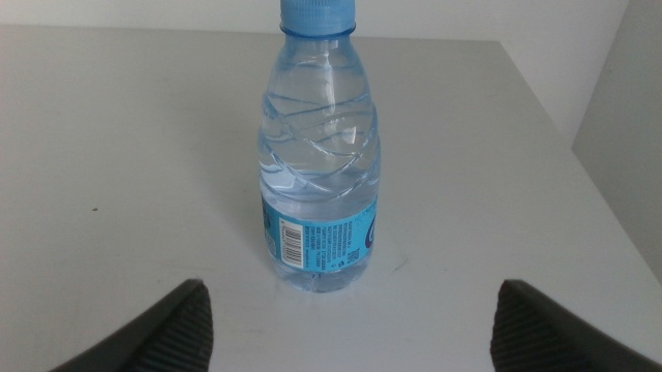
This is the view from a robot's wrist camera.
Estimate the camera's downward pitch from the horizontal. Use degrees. 39
